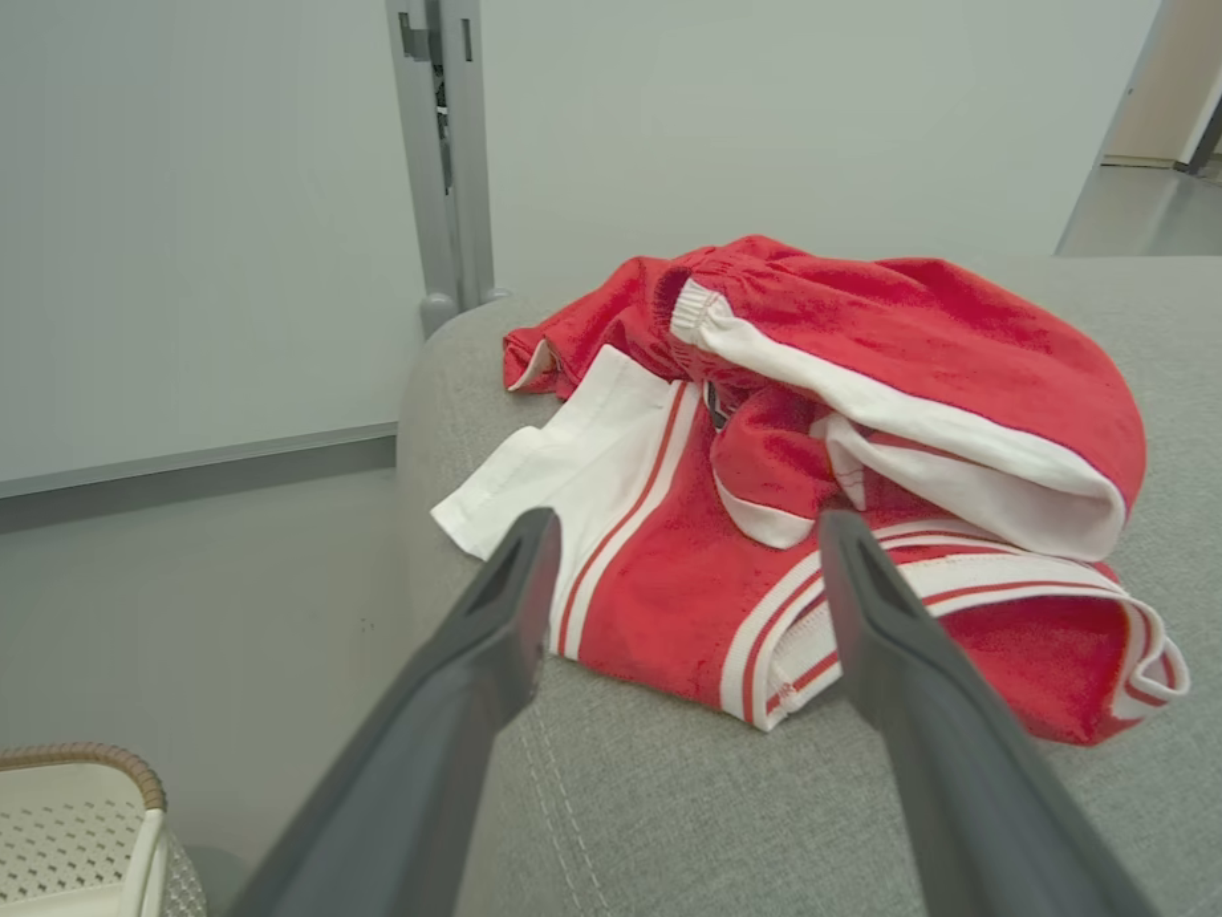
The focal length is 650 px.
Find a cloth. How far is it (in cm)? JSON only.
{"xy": [788, 382], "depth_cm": 22.6}
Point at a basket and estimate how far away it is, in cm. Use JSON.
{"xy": [4, 851], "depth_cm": 40.1}
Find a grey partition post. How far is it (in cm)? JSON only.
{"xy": [429, 197], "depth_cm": 66.5}
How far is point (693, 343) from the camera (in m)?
0.250
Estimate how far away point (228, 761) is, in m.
0.527
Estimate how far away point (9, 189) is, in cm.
52.5
